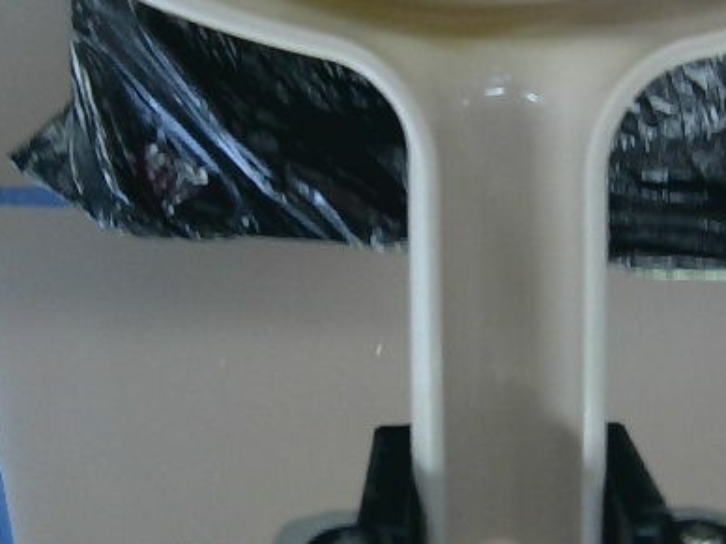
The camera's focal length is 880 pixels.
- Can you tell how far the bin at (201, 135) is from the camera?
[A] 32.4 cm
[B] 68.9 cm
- [A]
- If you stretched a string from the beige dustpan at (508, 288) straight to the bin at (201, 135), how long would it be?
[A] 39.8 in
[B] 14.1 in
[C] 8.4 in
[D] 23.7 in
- [C]
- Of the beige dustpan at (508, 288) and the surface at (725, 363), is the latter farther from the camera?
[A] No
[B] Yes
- [B]
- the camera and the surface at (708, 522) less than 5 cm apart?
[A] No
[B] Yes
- [A]
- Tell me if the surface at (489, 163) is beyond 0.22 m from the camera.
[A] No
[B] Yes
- [A]
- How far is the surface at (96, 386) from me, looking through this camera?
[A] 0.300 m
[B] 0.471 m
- [B]
